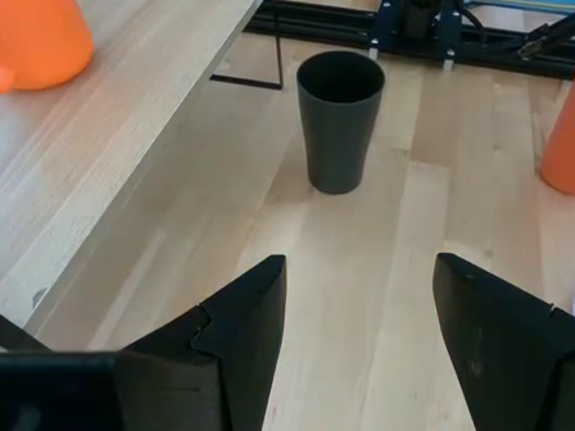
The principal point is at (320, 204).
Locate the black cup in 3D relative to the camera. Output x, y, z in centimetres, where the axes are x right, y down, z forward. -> (1.9, -12.0, 39.8)
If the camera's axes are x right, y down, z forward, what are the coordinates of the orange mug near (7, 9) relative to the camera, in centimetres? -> (-20.3, -12.6, 26.6)
